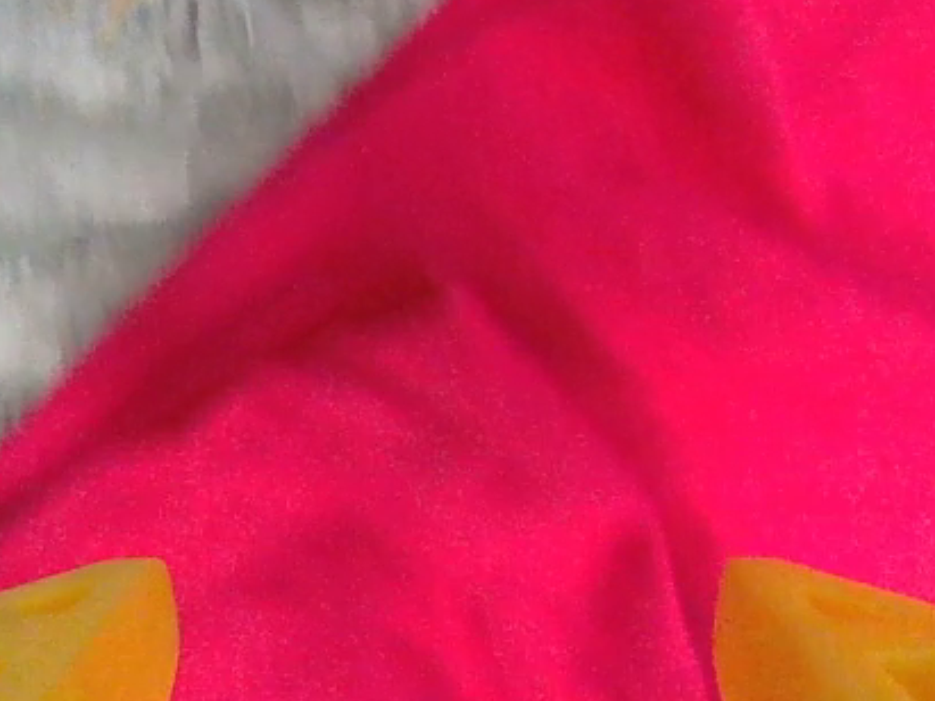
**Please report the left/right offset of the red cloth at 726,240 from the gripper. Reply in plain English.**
Relative to the jaws, the side-to-side position of the red cloth at 726,240 is 3.9cm right.

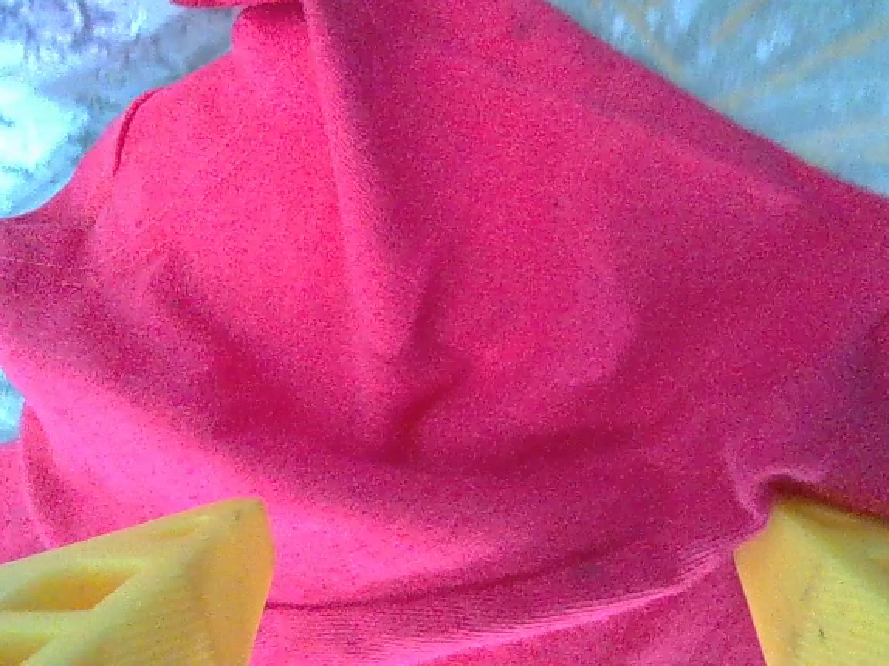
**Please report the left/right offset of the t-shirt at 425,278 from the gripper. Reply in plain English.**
Relative to the jaws, the side-to-side position of the t-shirt at 425,278 is 1.4cm left.

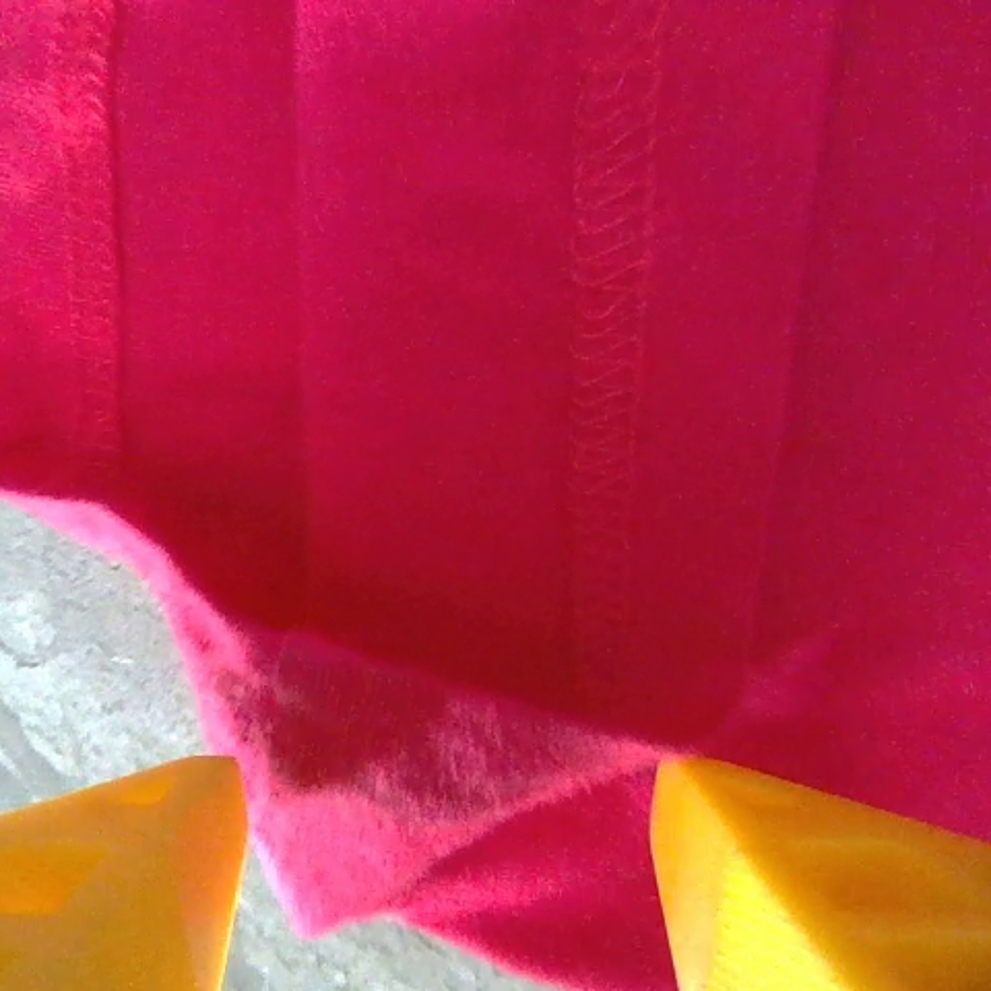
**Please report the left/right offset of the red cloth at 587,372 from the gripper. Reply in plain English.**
Relative to the jaws, the side-to-side position of the red cloth at 587,372 is 1.5cm right.

